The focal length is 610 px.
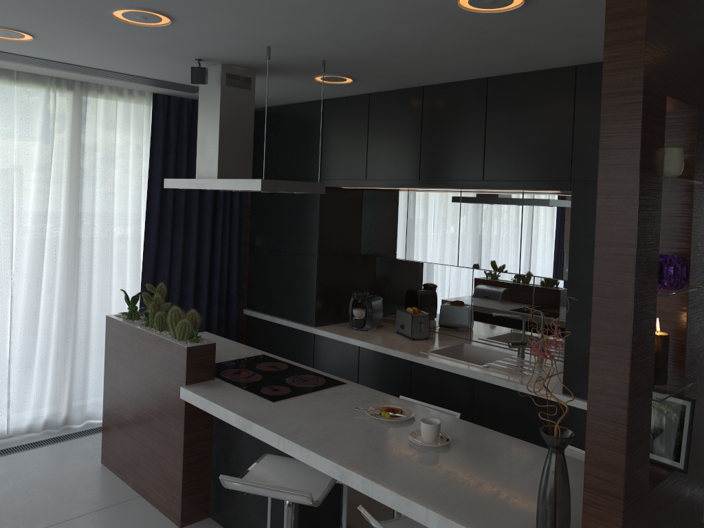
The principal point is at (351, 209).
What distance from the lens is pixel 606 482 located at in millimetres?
1621

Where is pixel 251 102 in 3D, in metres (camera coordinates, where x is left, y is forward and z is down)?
(0.62, 3.76, -0.66)

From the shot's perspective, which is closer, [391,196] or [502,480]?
[502,480]

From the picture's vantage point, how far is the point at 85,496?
351 centimetres

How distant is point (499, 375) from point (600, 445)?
2.04 metres

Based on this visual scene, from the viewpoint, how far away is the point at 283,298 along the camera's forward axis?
5.06 m

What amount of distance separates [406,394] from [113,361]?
1.91m

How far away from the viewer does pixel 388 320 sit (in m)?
5.12

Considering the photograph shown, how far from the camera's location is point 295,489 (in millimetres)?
2211

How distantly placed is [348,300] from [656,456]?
3257 millimetres

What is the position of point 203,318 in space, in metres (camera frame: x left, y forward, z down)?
(1.26, 5.16, 0.92)

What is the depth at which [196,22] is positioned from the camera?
277cm

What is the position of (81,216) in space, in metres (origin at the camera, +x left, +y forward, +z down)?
(2.02, 4.53, 0.05)

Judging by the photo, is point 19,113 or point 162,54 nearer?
point 162,54

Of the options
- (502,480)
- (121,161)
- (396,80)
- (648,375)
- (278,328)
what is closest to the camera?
(648,375)

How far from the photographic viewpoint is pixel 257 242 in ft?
17.5

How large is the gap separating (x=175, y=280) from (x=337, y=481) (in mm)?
2815

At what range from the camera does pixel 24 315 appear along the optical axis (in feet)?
14.1

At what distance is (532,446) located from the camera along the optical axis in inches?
101

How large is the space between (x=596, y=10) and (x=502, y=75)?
1.24 metres

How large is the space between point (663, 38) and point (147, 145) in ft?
13.2

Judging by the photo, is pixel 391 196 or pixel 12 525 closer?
pixel 12 525

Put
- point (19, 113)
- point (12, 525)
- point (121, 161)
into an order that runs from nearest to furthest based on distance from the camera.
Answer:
point (12, 525) → point (19, 113) → point (121, 161)
